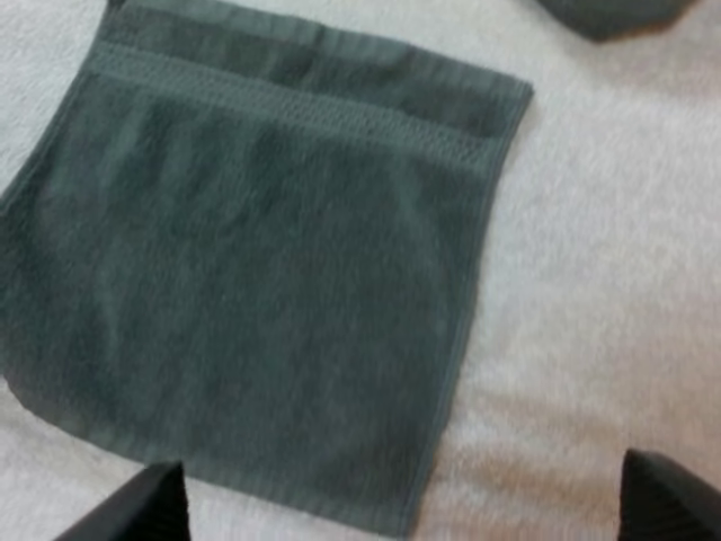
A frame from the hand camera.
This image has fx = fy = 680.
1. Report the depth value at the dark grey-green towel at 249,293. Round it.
16 in.
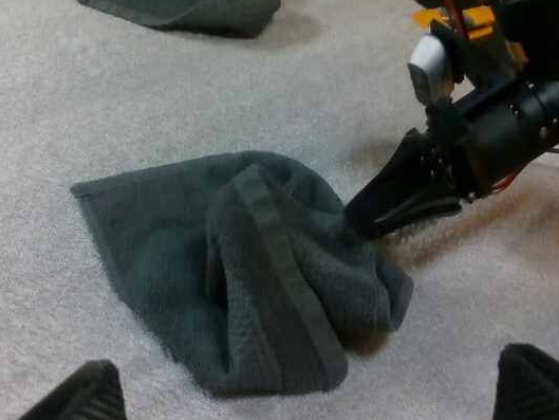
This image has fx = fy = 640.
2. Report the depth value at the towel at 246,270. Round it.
15 in.
